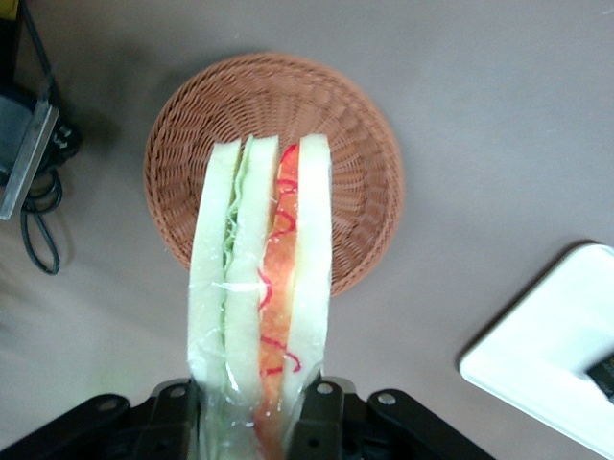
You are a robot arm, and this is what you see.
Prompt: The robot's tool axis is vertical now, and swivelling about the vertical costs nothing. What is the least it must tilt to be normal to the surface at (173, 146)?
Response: 60°

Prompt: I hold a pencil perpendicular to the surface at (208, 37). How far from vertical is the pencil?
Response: 0°

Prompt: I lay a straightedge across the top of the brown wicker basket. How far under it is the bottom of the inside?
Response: 4.3 centimetres

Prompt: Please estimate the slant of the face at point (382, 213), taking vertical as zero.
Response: 32°

